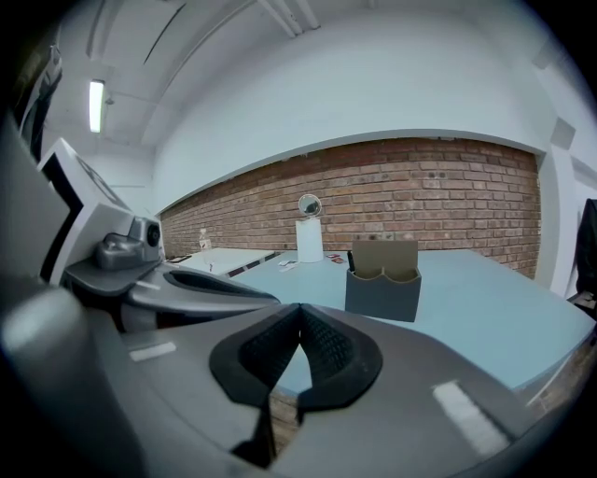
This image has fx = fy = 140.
- Estimate the camera's range to the spot at column 308, row 268. Measure in millimetres. Answer in a sentence.
- The distance from the camera to the spot at column 308, row 268 is 616 mm.
- Which is closer: the spot at column 329, row 276, the spot at column 378, row 280? Answer in a sentence.
- Of the two, the spot at column 329, row 276 and the spot at column 378, row 280, the one nearest the camera is the spot at column 378, row 280.
- What's the distance to the spot at column 314, row 162 from the camera position? Measure in millimetres. Answer in a sentence.
- In camera coordinates, the spot at column 314, row 162 has a depth of 852 mm.
- does the camera sit more than 400 mm from the spot at column 420, row 149
(Y/N)
- Y
- What's the range from the camera to the spot at column 173, row 237? Measure in millimetres. Answer in a sentence.
- The depth at the spot at column 173, row 237 is 1995 mm.
- Find the distance between the spot at column 311, row 220 and the camera. Measure in millimetres. Answer in a sentence.
- The z-distance from the camera to the spot at column 311, row 220 is 682 mm.
